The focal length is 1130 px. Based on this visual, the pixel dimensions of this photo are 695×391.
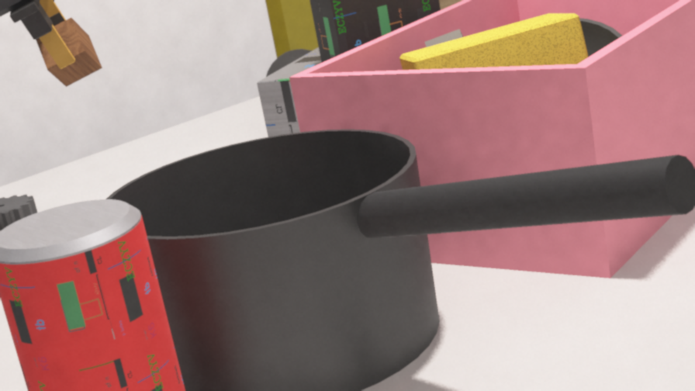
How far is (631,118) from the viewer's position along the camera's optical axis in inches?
25.28

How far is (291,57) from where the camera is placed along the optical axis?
42.46 inches

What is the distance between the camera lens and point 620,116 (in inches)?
24.83

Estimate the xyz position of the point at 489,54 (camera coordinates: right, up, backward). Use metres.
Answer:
(0.087, 0.086, -0.689)

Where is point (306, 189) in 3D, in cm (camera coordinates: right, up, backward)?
(-2.4, 0.4, -68.2)

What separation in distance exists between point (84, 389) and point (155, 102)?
2.863 ft

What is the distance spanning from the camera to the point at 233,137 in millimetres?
1100

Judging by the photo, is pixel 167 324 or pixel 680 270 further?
pixel 680 270

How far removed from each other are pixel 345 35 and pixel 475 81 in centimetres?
22.4

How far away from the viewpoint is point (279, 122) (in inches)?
34.79

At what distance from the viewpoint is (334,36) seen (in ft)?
2.75

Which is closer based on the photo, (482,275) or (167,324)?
(167,324)

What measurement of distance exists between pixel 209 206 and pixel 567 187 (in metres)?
0.29

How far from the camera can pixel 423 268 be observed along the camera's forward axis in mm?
582

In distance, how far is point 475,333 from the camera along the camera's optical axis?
0.59 meters

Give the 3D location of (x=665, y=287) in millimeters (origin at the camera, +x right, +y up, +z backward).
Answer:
(169, -49, -604)

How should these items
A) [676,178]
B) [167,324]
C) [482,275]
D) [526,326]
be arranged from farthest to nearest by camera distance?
[482,275] > [526,326] > [167,324] > [676,178]

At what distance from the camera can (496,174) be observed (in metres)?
0.65

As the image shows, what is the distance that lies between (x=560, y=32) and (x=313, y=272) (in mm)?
256

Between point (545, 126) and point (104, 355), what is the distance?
0.904 ft

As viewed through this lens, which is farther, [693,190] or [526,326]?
[526,326]

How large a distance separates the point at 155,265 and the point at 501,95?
216 mm

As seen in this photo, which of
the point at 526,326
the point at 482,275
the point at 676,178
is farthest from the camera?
the point at 482,275
